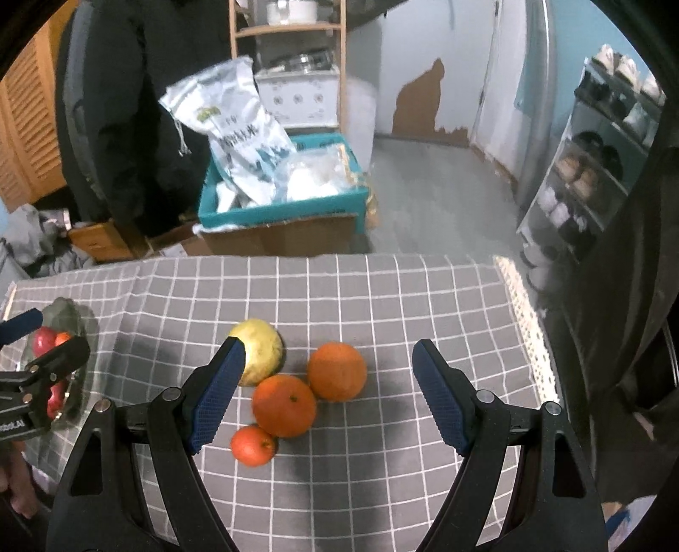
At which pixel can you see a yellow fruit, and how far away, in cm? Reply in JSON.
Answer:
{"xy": [260, 350], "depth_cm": 24.9}

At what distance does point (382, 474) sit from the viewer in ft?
0.700

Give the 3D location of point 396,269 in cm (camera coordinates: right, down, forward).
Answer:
(9.2, -0.7, 34.8)

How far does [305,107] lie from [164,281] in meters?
0.560

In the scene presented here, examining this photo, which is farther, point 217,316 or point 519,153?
point 519,153

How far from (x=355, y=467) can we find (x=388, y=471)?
1.39 inches

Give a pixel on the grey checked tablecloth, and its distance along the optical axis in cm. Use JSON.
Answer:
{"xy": [382, 306], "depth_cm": 33.4}

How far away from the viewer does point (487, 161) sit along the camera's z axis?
135.4cm

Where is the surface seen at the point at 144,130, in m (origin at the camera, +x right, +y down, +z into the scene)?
(-0.439, -0.345, 0.440)

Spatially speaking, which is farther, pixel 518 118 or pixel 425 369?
pixel 518 118

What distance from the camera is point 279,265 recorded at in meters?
0.350

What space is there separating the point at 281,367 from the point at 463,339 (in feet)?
0.763

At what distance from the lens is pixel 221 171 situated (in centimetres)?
50.9

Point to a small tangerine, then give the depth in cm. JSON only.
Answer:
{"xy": [253, 446], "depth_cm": 20.3}

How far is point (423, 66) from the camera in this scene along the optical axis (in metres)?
1.069

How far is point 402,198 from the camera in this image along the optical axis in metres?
1.076

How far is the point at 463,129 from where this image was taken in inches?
54.67

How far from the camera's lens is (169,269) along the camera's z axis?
0.349m

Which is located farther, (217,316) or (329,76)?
(329,76)

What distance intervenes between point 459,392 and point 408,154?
1518 mm
